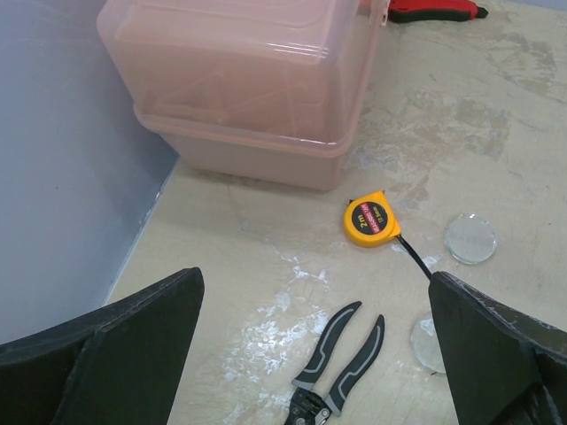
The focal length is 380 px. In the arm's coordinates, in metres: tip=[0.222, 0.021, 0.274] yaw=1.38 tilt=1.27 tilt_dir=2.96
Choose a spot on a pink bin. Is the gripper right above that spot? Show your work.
Pink bin: pixel (246, 71)
Where the gripper would land: (329, 347)
Gap right in the image ≈ -0.062 m
Gap up in the image ≈ 0.186 m
Image right, in the arm's axes = (cos(yaw), sin(yaw)) = (cos(1.38), sin(1.38)) = (0.190, 0.982)
Image up, in the arm's axes = (-sin(yaw), cos(yaw)) = (-0.982, 0.190)
Move = gap right · image right + gap up · image up = -0.062 · (0.190, 0.982) + 0.186 · (-0.982, 0.190) = (-0.194, -0.026) m
New position = tip + move = (0.222, 0.021) + (-0.194, -0.026) = (0.028, -0.005) m
Distance to move = √((-0.194)² + (-0.026)²) = 0.196 m
Lined up (within 0.02 m)? 0.196 ≥ 0.02, so no
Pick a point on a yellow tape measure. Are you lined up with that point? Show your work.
Yellow tape measure: pixel (368, 217)
Where the gripper would land: (329, 347)
Gap right in the image ≈ 0.043 m
Gap up in the image ≈ 0.138 m
Image right, in the arm's axes = (cos(yaw), sin(yaw)) = (cos(1.38), sin(1.38)) = (0.190, 0.982)
Image up, in the arm's axes = (-sin(yaw), cos(yaw)) = (-0.982, 0.190)
Move = gap right · image right + gap up · image up = 0.043 · (0.190, 0.982) + 0.138 · (-0.982, 0.190) = (-0.127, 0.068) m
New position = tip + move = (0.222, 0.021) + (-0.127, 0.068) = (0.095, 0.089) m
Distance to move = √((-0.127)² + 0.068²) = 0.144 m
Lined up (within 0.02 m)? 0.144 ≥ 0.02, so no
